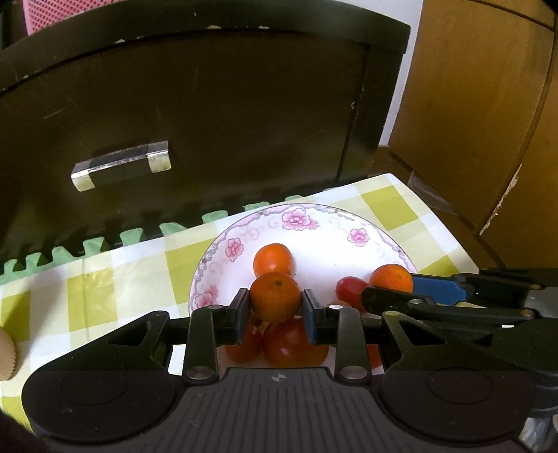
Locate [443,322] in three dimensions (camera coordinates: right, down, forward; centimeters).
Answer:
(7.7, 4.1, 9.9)

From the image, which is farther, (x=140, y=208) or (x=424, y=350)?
(x=140, y=208)

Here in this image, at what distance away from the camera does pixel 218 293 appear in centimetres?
19.7

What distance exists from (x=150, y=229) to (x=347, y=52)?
26.3 cm

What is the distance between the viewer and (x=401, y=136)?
0.761 m

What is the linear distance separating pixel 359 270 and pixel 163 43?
0.251 m

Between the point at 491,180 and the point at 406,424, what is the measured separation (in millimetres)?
706

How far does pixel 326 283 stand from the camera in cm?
22.3

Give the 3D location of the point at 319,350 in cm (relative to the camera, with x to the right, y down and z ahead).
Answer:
(2.6, 7.2, 15.2)

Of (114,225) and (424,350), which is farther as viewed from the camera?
(114,225)

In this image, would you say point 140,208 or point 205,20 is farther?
point 140,208

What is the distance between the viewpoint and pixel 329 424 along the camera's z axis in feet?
0.143

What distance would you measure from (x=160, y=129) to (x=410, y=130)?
78.9 cm

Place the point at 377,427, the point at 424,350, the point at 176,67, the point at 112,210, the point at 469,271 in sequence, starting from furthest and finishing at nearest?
1. the point at 469,271
2. the point at 112,210
3. the point at 176,67
4. the point at 424,350
5. the point at 377,427

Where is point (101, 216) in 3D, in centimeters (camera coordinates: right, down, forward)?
(-17.9, -2.0, 22.0)

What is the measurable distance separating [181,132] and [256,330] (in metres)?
0.168

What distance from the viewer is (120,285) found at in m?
0.206

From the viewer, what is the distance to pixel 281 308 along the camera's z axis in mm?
138

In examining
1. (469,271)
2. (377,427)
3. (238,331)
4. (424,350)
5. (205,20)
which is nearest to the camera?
(377,427)

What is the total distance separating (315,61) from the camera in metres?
0.190

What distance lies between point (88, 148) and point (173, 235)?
12.2 cm

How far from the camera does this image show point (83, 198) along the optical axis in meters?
0.197

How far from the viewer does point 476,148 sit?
1.665 ft
